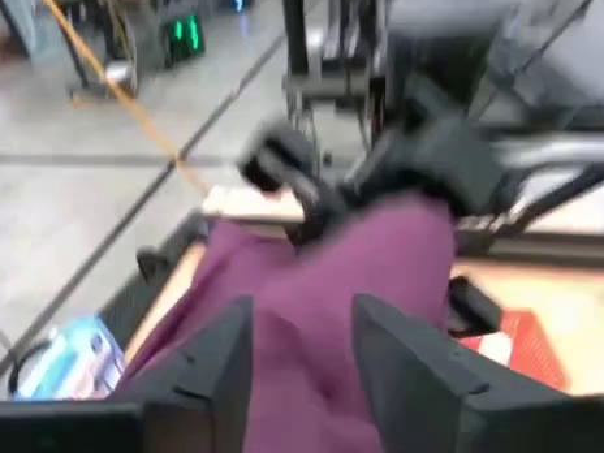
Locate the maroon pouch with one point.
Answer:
(345, 288)

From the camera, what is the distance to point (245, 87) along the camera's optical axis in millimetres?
3916

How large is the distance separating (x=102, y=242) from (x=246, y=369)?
2.42 metres

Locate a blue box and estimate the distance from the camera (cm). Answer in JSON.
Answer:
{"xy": [67, 359], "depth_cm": 45.5}

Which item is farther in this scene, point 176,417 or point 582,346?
point 582,346

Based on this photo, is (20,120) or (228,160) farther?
(20,120)

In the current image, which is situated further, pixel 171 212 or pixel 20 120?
pixel 20 120

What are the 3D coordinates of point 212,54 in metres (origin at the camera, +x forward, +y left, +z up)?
(4.809, 1.035, 1.991)

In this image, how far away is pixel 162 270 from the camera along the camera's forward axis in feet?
2.43

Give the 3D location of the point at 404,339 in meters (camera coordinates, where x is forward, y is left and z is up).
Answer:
(0.079, -0.018, -0.021)

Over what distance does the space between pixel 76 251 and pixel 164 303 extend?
1.82 meters

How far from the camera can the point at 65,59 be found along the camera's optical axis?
5258 millimetres

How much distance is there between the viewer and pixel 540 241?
717 mm

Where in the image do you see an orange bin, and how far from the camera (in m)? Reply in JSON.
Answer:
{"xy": [514, 346], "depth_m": 0.547}

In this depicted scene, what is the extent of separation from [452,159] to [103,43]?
16.460 ft

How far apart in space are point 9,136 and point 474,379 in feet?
14.88

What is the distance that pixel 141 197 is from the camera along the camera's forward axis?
8.442ft

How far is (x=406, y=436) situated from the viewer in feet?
0.25

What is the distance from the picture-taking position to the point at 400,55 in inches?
9.66

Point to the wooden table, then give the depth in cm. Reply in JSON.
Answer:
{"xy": [586, 314], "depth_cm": 61.5}

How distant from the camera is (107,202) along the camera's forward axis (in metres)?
2.58
